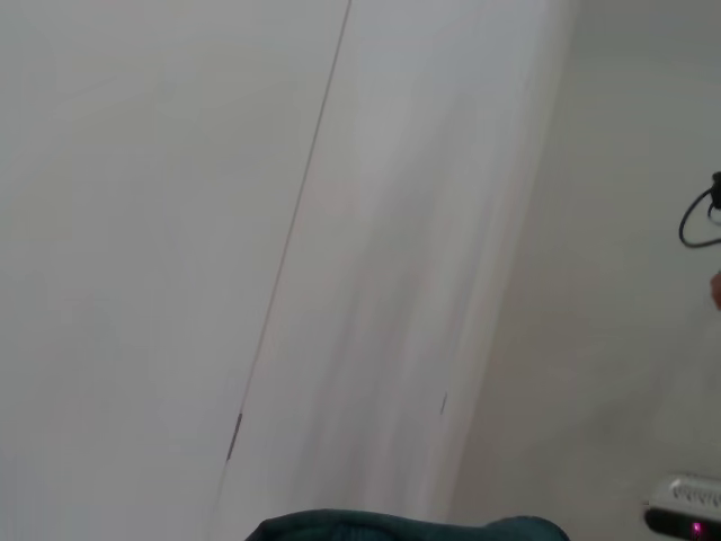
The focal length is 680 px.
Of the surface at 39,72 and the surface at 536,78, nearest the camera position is the surface at 39,72.
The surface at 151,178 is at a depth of 17 inches.
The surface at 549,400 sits 55 inches from the camera.
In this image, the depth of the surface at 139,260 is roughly 17 inches.
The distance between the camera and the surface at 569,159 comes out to 57 inches.
